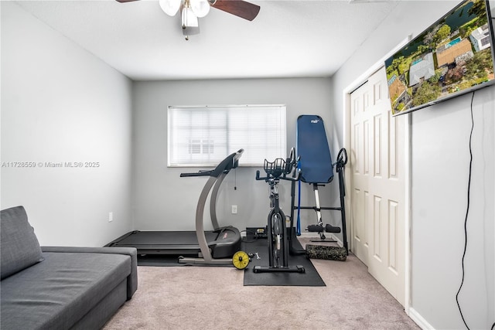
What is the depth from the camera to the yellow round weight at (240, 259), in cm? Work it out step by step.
Opposite edges: (240, 250), (240, 269)
Real size across the line of sight ≈ 19.9 cm
Size in the image = 269 − 250 = 19 px
Focal length ≈ 240 px
Depth = focal length × real size / size in the image = 240 × 19.9 / 19 = 251.4 cm
